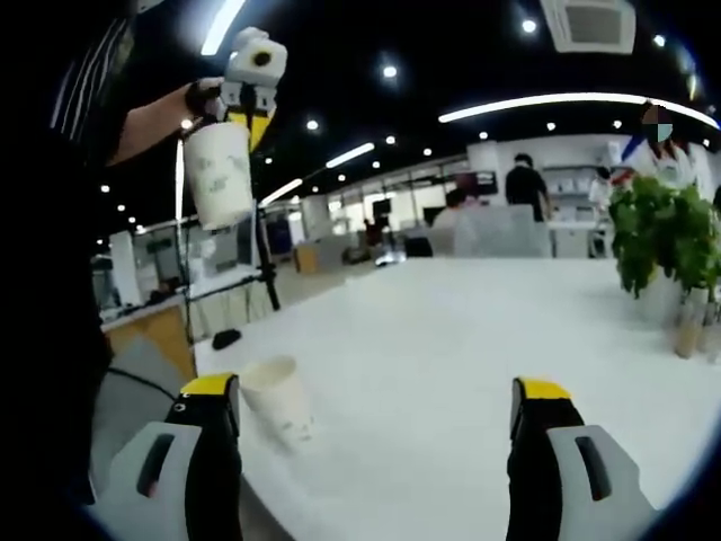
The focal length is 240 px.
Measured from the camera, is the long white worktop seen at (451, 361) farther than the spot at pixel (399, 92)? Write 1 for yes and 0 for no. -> 0
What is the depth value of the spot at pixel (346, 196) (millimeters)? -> 5747 millimeters.
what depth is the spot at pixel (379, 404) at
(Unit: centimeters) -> 29.6 centimeters.
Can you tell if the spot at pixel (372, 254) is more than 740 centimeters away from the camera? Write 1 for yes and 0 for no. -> 0
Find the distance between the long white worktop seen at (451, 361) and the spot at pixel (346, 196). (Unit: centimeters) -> 582.7 centimeters.
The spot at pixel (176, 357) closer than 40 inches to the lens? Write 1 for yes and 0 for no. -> 0
